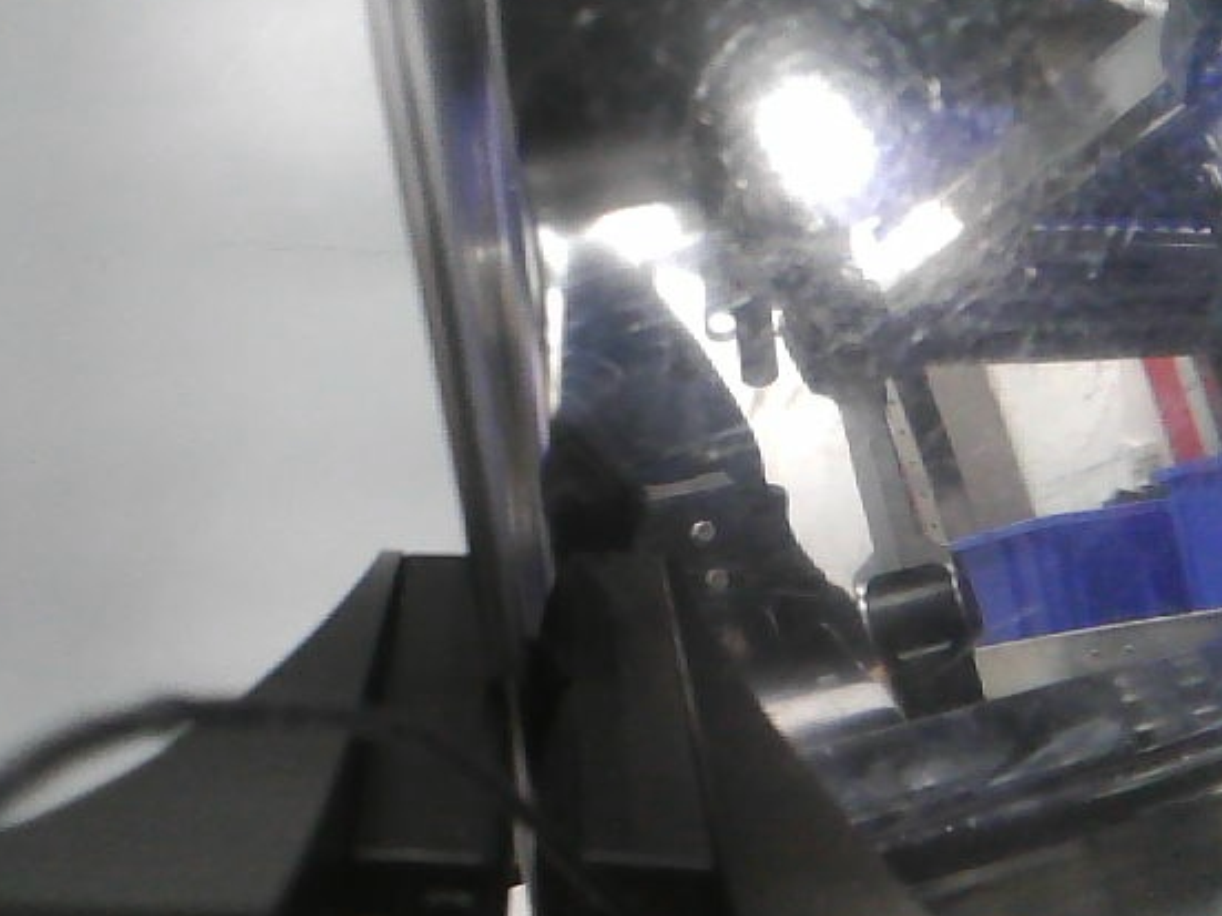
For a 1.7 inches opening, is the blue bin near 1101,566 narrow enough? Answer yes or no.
yes
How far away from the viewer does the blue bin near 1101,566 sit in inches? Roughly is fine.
10 inches
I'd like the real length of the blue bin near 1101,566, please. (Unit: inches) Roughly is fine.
2 inches
